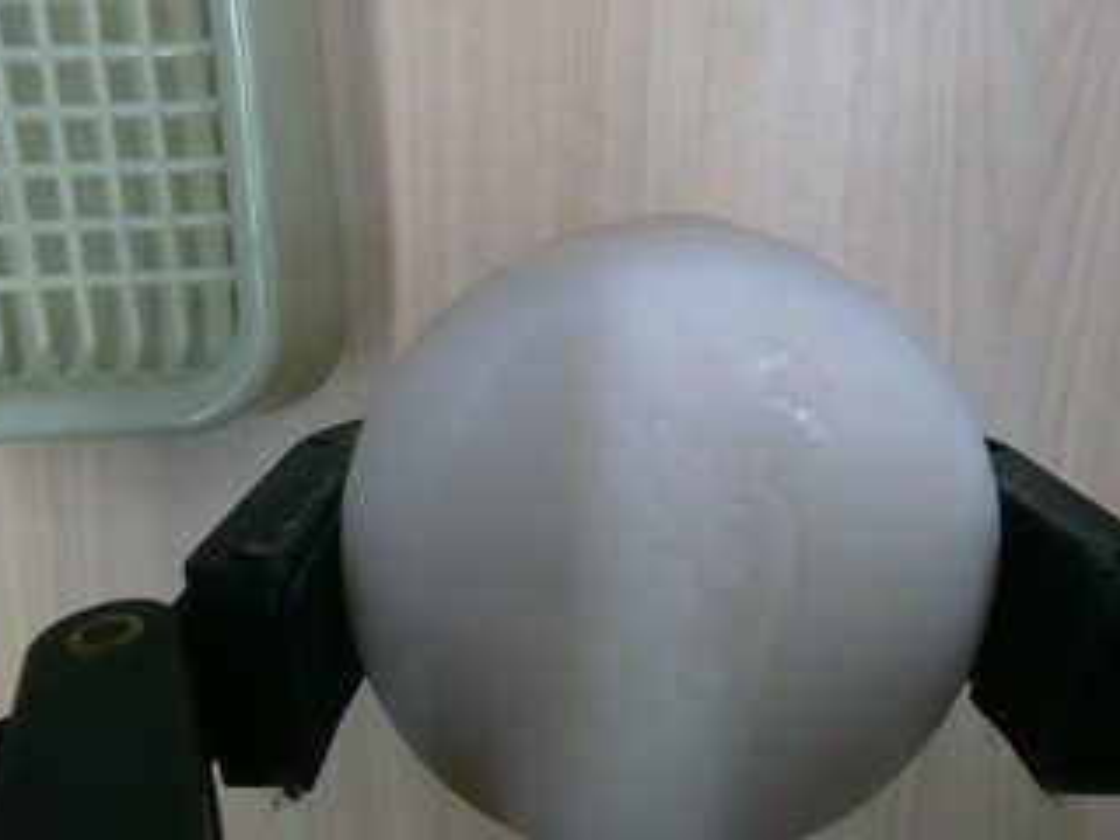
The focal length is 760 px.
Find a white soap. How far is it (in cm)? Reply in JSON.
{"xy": [673, 516], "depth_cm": 6.5}
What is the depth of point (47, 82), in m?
0.132
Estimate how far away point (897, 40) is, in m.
0.149
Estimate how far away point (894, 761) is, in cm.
7.3
